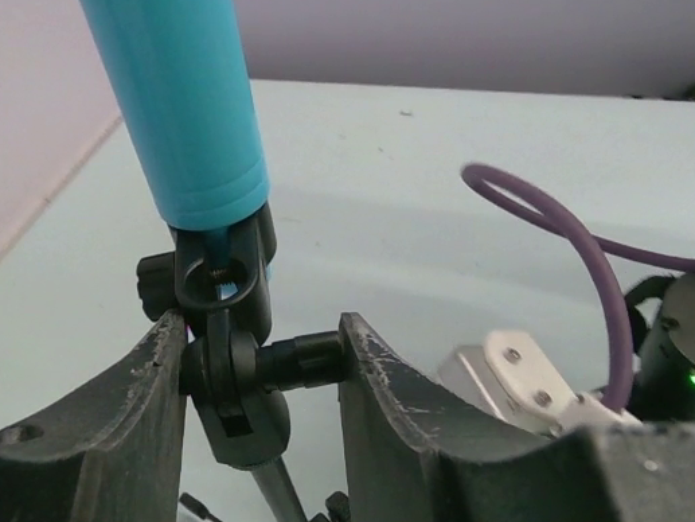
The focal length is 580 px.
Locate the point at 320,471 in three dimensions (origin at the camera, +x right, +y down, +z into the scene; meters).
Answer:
(-0.021, 0.154, 0.426)

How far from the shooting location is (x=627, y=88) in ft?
2.337

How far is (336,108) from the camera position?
28.34 inches

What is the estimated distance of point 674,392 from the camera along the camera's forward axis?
0.238 m

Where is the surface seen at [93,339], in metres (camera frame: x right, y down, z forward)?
(-0.244, 0.076, 0.530)

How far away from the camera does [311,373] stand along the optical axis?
131mm

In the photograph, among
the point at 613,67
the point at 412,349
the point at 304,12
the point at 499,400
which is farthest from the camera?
the point at 304,12

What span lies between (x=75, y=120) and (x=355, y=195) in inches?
16.08

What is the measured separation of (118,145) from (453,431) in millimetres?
753

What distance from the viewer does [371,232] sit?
1.889 feet

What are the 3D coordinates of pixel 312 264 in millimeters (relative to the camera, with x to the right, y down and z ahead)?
(-35, 3, 559)

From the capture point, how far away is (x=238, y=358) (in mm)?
127

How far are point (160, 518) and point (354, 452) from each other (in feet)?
0.135

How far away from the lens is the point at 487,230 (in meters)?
0.559

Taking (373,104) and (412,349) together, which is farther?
(373,104)

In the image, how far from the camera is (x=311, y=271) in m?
0.552

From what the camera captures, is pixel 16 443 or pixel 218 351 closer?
pixel 16 443

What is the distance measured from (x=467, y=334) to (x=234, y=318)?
38.0 cm

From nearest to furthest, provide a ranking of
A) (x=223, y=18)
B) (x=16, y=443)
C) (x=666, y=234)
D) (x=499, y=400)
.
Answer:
(x=16, y=443), (x=223, y=18), (x=499, y=400), (x=666, y=234)

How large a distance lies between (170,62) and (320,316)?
1.358ft

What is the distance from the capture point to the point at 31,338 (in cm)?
54.1

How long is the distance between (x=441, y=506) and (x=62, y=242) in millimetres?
661

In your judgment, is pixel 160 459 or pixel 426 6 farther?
pixel 426 6
